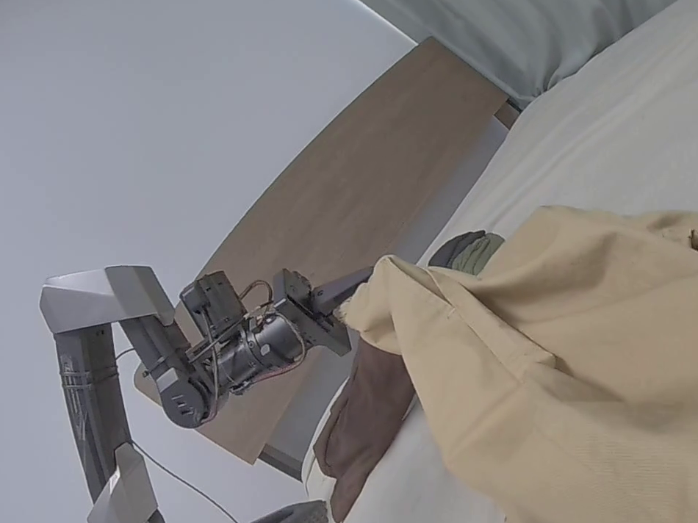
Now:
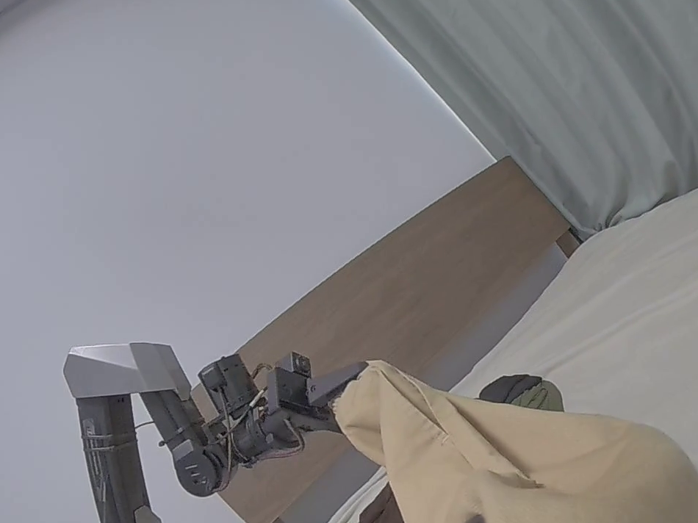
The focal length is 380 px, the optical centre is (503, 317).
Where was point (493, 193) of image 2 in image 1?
[419, 76]
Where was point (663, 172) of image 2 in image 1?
[592, 19]
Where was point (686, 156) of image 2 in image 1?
[615, 0]
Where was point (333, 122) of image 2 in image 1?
[239, 41]
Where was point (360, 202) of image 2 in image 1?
[281, 113]
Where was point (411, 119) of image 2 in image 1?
[319, 19]
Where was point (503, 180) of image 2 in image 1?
[428, 61]
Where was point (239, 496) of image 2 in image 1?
[226, 428]
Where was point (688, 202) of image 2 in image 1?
[624, 43]
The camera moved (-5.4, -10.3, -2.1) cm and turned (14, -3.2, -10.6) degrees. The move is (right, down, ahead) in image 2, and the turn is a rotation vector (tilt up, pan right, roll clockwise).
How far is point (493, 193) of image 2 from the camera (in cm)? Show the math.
Match in image 1: (419, 76)
Lens distortion: too large to triangulate
Depth ≈ 139.6 cm
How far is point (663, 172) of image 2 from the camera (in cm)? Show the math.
Match in image 1: (592, 19)
Lens distortion: too large to triangulate
Depth ≈ 113.5 cm
